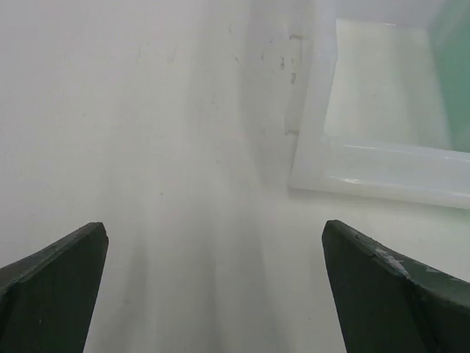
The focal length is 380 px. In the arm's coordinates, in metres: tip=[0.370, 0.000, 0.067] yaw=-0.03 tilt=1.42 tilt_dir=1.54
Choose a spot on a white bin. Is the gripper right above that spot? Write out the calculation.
White bin: at (445, 80)
Spot straight below the gripper: (214, 275)
Error right in the picture ~ 0.161 m
Error up in the picture ~ 0.134 m
Picture right, in the arm's axes = (cos(yaw), sin(yaw)) = (cos(-0.03), sin(-0.03)) = (1.000, -0.030)
Picture up, in the arm's axes = (-sin(yaw), cos(yaw)) = (0.030, 1.000)
Move = error right * picture right + error up * picture up = 0.161 * (1.000, -0.030) + 0.134 * (0.030, 1.000) = (0.165, 0.129) m
New position = tip + move = (0.370, 0.000) + (0.165, 0.129) = (0.535, 0.129) m
Length of the move = sqrt(0.165**2 + 0.129**2) = 0.209 m
Lined up (within 0.02 m)? 0.209 >= 0.02, so no
